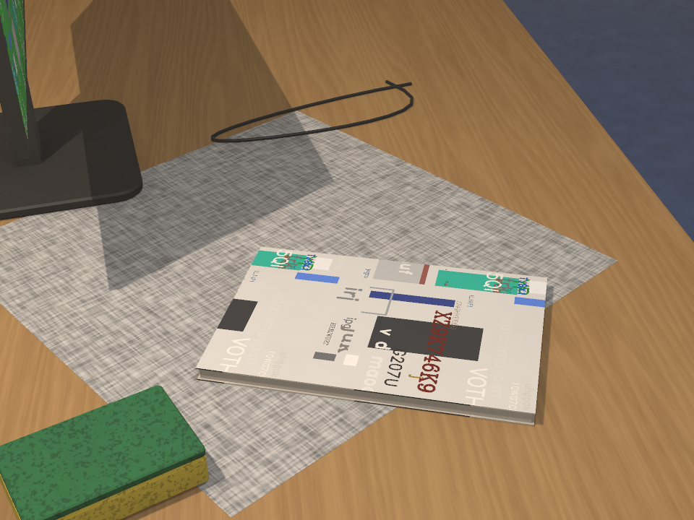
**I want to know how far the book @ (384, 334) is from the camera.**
The range from the camera to the book @ (384, 334) is 0.713m.

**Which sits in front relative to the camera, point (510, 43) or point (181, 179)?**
Between point (510, 43) and point (181, 179), the one closer to the camera is point (181, 179).

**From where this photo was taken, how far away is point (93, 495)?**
The z-distance from the camera to point (93, 495) is 0.564m.

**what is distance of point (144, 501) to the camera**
Looking through the camera, point (144, 501) is about 0.587m away.

